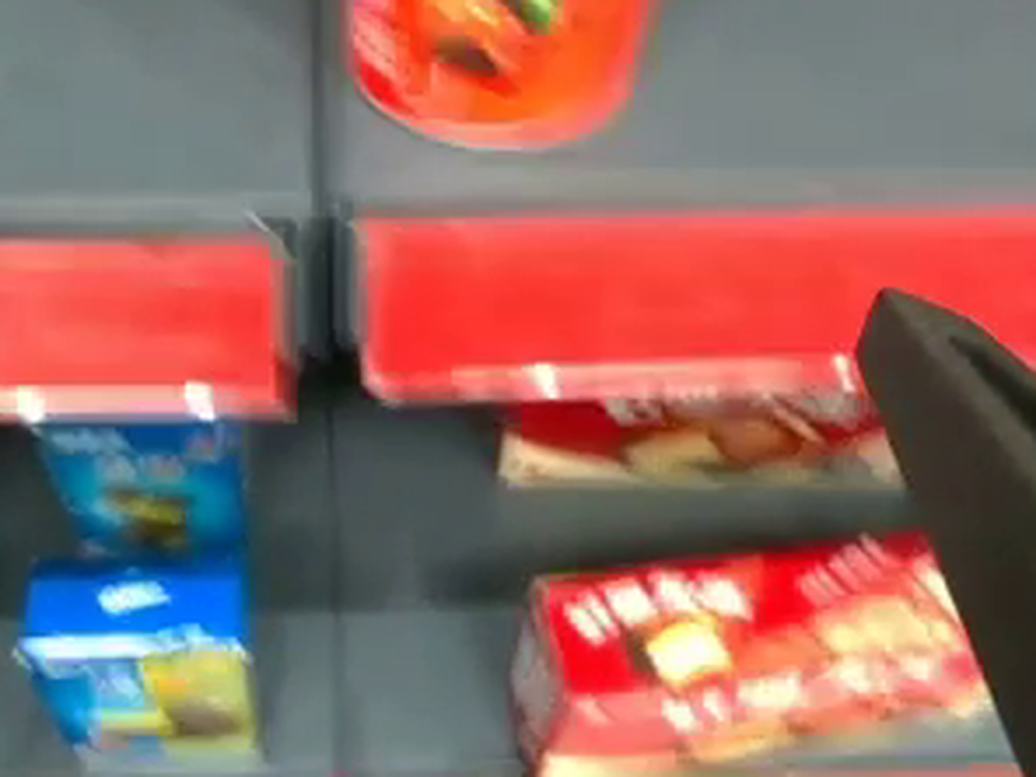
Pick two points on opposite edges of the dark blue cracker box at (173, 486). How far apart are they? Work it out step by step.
True size ≈ 9.7 cm
Edge pixels: (59, 490), (244, 485)
Size in pixels = sqrt((244 - 59)^2 + (490 - 485)^2) = 185 px
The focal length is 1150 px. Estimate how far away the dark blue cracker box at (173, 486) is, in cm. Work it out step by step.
Depth = focal length * true size / size in pixels = 1150 * 9.7 / 185 = 60.3 cm
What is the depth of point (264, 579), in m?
0.659
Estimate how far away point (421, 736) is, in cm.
60.4
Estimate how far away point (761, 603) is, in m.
0.524
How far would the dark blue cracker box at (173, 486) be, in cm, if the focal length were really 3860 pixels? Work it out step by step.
Depth = focal length * true size / size in pixels = 3860 * 9.7 / 185 = 202.4 cm
